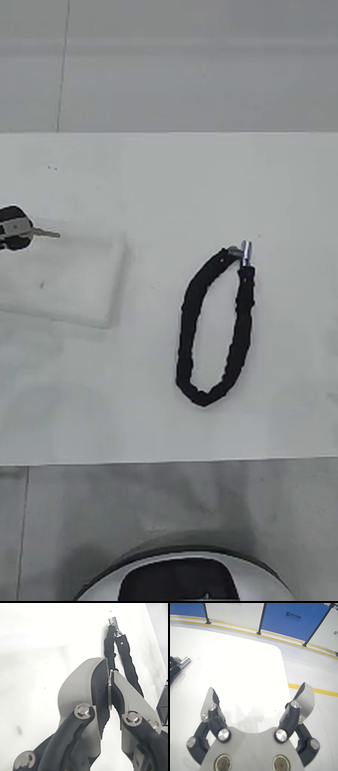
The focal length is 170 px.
Taking depth into account, what's the distance between the surface at <139, 756> and the surface at <90, 634>? No need to be exact. Answer: 332 mm
How far away from the viewer does the surface at <28, 676> sit? No need to be exact. Answer: 245 mm
how far away is the surface at <90, 634> from the camera in this shot
No need to be exact. Answer: 379 mm
Give me the difference in range between the surface at <0, 638> and the surface at <78, 748>, the first being farther. No need to be exact. Answer: 141 mm
distance camera the surface at <14, 726>
No need to be exact. Answer: 222 mm
